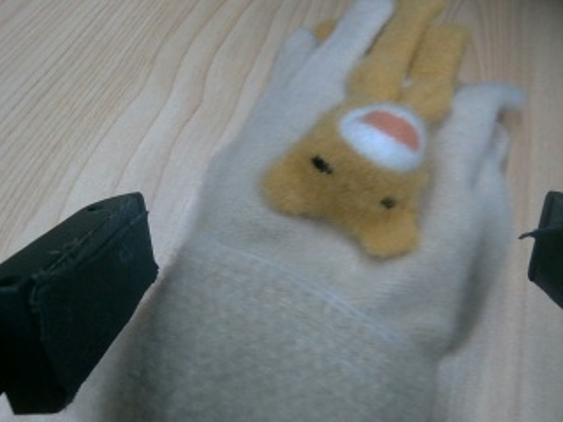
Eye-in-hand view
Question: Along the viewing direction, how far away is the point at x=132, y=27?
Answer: Around 195 millimetres.

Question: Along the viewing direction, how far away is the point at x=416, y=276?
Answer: Around 92 millimetres.

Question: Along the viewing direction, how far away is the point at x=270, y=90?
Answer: Around 166 millimetres.

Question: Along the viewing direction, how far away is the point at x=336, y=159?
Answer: Around 91 millimetres.

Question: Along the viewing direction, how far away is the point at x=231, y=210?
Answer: Around 98 millimetres.

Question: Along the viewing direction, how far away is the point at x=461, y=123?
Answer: Around 121 millimetres.

